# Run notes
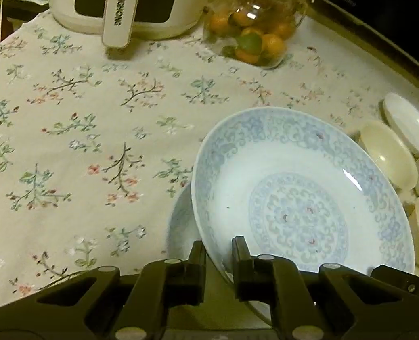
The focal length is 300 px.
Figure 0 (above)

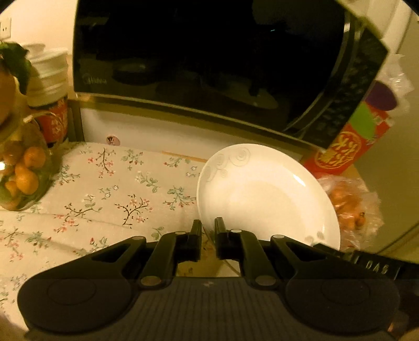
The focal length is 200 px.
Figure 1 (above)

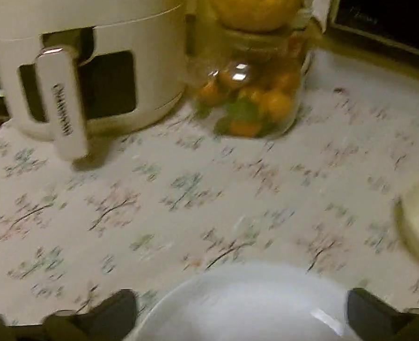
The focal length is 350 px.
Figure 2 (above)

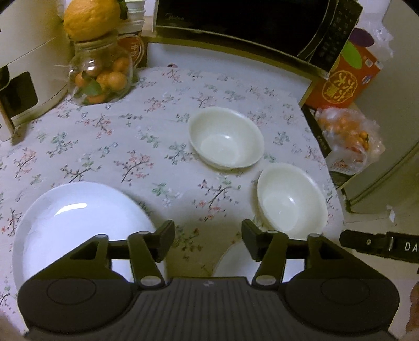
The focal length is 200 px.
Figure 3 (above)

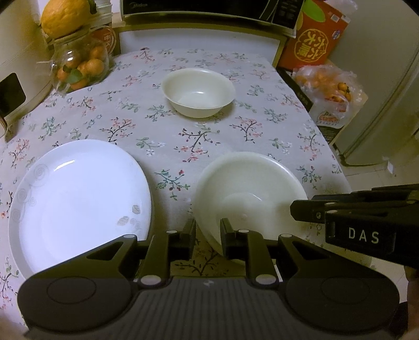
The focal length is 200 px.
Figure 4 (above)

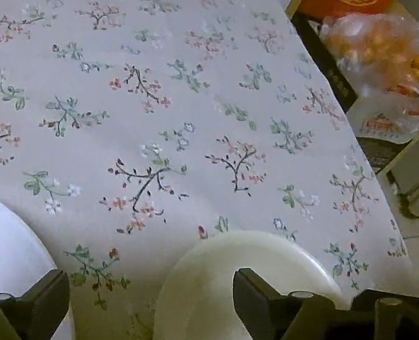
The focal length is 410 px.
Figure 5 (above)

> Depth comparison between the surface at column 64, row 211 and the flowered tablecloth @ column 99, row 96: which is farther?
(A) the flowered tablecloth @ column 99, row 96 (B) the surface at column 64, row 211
(A)
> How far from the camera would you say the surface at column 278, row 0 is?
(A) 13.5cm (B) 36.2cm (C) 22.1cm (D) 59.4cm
(D)
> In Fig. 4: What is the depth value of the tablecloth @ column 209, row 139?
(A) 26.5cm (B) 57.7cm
(A)
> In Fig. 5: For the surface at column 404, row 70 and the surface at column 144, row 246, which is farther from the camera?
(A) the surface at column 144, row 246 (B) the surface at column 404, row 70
(B)
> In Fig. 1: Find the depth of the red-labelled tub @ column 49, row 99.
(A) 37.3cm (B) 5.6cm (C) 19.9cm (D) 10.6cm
(C)
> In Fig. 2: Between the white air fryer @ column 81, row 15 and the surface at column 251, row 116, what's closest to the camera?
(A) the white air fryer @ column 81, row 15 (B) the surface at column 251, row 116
(A)
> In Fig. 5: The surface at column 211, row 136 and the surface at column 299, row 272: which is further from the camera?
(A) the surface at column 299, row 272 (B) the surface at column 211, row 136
(B)
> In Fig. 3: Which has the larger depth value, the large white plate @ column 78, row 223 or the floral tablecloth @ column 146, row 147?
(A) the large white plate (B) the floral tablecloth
(B)
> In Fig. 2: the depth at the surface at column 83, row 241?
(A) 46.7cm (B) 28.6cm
(B)
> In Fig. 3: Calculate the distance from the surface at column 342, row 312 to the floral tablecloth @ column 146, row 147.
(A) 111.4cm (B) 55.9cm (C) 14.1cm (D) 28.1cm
(D)
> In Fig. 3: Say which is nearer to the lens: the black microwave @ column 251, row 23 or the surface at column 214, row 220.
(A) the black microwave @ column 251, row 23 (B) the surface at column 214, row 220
(B)
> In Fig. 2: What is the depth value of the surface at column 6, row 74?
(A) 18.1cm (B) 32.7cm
(B)
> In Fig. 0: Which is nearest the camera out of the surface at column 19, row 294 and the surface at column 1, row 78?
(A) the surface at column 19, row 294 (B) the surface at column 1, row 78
(A)
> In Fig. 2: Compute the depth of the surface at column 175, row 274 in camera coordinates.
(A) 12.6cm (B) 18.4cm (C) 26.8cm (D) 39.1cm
(C)
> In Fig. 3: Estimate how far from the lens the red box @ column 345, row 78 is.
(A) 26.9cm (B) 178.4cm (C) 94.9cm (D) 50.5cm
(D)
